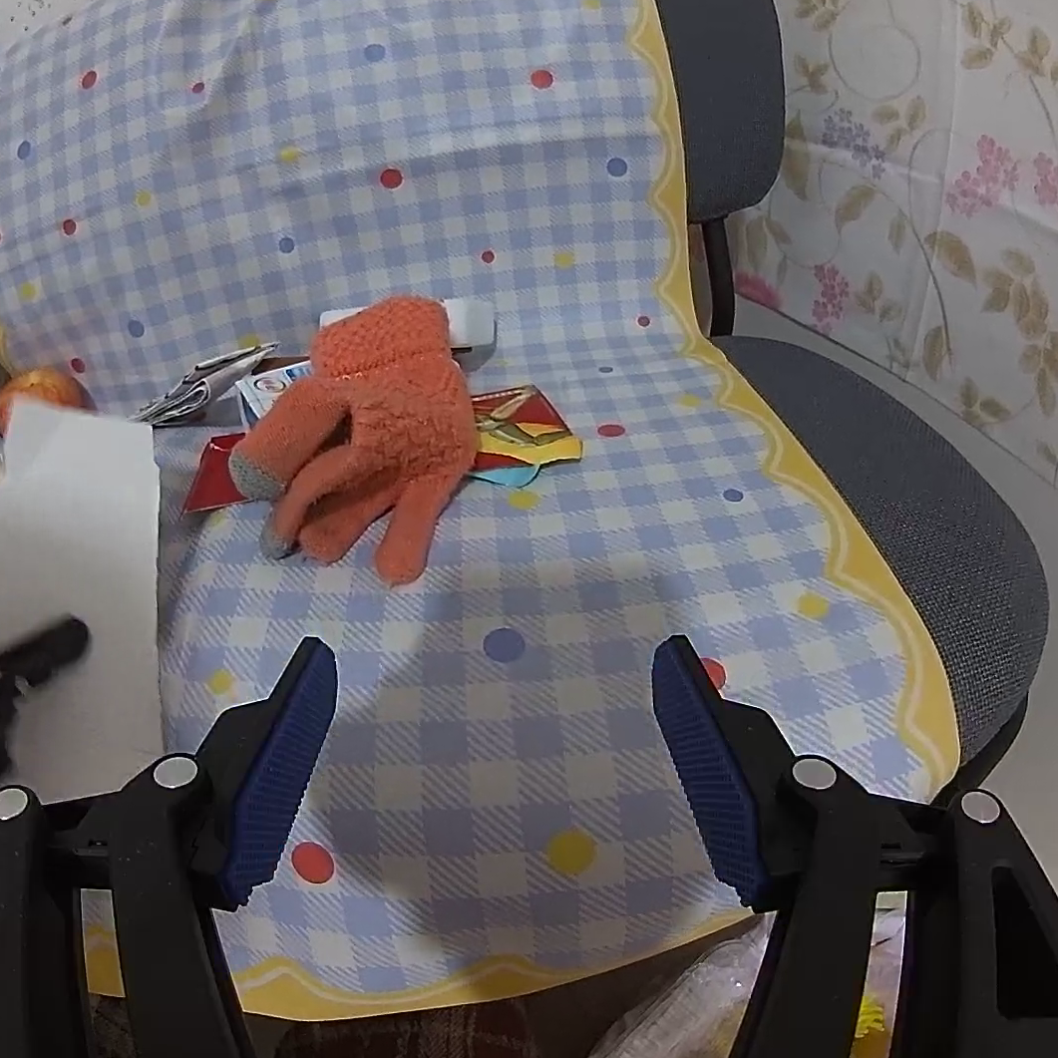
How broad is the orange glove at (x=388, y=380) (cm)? 8.8
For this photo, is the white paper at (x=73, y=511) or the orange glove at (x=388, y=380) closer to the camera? white paper
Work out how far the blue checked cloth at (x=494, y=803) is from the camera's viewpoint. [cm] 17.4
